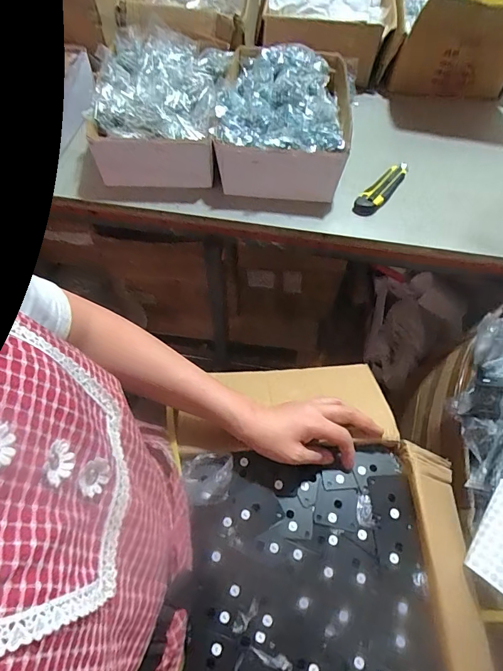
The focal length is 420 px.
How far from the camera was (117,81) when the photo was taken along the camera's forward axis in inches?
29.35

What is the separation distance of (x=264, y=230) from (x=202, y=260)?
0.35m

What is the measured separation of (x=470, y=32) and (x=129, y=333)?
2.685ft

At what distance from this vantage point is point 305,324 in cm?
131.0

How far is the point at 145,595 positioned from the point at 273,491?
22.5cm

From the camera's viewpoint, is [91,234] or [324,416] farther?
[91,234]

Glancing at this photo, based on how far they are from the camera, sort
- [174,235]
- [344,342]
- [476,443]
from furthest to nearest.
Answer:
[344,342]
[174,235]
[476,443]

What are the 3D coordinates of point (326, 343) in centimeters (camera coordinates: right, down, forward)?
(22.8, 2.6, 127.2)

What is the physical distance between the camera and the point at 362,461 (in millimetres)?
539

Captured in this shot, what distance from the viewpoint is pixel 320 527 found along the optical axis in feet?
1.65

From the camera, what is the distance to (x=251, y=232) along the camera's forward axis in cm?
76.2

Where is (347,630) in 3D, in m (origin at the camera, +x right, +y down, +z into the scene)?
(0.106, 0.324, 0.459)

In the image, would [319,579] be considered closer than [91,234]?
Yes

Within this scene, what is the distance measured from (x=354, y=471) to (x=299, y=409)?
11.2cm

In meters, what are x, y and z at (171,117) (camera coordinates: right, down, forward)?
(-0.137, -0.375, 0.719)

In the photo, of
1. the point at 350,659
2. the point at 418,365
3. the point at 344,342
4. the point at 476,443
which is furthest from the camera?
the point at 344,342

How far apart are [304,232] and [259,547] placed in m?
0.51

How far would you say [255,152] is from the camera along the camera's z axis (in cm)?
69.5

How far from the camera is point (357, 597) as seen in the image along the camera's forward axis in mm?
474

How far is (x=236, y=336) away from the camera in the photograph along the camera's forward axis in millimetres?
1347

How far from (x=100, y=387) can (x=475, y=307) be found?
1.02 meters

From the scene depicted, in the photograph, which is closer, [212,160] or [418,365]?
[212,160]

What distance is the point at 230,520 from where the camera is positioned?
19.97 inches
